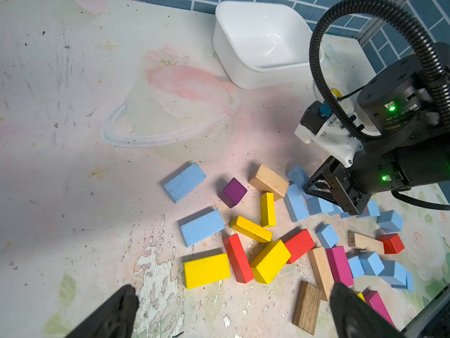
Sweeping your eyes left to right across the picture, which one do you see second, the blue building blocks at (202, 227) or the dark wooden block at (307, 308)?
the dark wooden block
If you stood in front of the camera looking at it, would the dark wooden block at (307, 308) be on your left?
yes
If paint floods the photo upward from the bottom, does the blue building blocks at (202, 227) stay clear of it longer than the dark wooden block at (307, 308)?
yes
